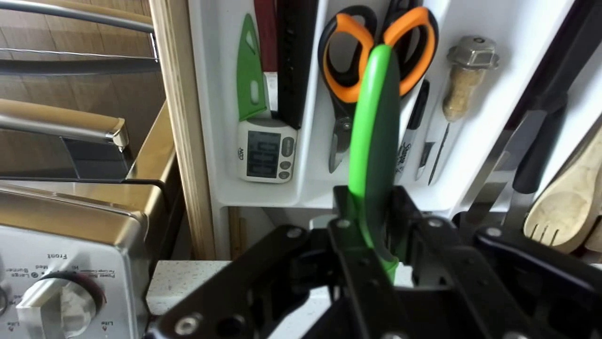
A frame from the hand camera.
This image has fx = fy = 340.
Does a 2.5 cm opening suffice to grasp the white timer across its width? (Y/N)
N
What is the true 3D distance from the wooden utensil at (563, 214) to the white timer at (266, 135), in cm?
About 35.0 cm apart.
